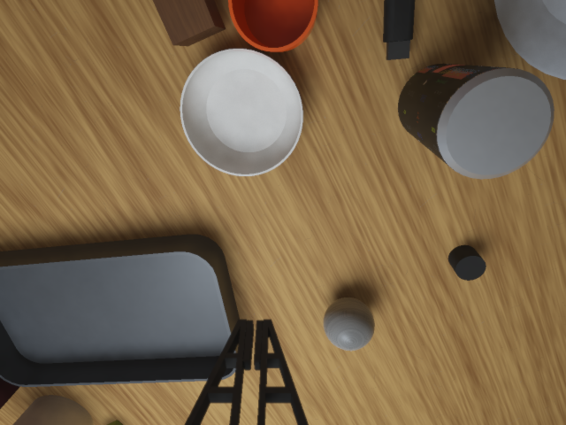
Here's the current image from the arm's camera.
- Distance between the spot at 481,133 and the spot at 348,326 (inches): 9
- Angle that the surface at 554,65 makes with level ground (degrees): 25
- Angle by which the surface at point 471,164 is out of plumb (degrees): 90
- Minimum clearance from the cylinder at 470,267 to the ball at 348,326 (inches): 4
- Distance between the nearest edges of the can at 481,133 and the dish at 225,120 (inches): 3
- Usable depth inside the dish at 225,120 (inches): 1
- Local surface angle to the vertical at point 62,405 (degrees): 4
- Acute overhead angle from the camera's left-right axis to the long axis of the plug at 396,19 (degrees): 85
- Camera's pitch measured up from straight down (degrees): 24
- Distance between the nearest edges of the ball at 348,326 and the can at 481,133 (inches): 7
